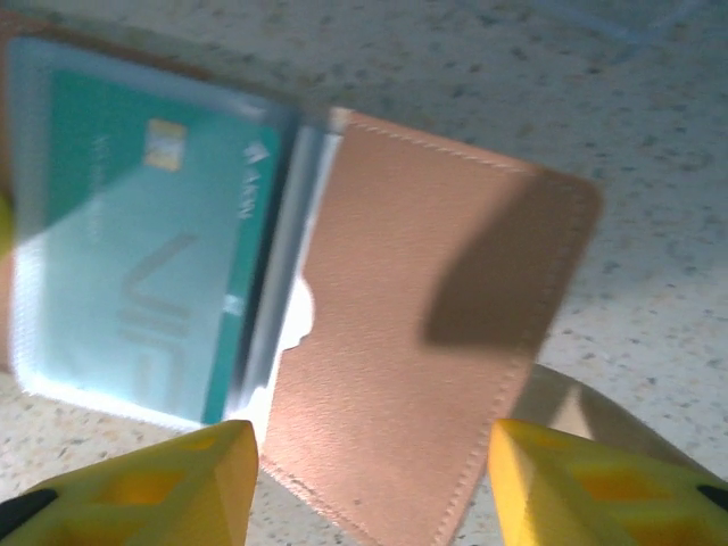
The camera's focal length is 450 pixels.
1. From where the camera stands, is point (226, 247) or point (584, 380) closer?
Point (226, 247)
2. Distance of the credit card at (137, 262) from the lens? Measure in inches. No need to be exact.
Around 5 in
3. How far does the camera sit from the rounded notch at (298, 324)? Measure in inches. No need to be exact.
Around 5 in
